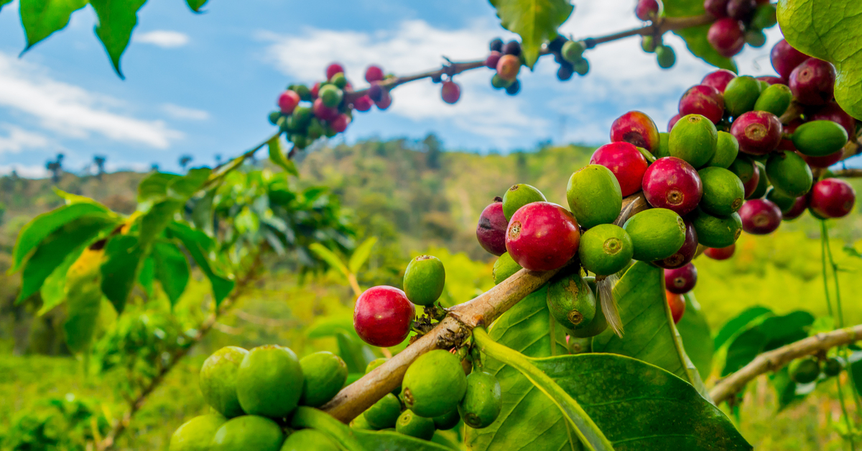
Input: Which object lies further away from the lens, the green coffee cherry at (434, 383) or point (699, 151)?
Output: Point (699, 151)
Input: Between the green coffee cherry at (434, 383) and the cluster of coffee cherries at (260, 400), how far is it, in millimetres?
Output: 31 mm
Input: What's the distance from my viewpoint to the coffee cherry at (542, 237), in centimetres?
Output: 11.0 cm
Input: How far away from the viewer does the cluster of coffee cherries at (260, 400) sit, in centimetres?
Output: 10.2 cm
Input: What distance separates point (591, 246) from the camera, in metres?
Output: 0.114 m
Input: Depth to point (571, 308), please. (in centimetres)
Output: 11.7 cm
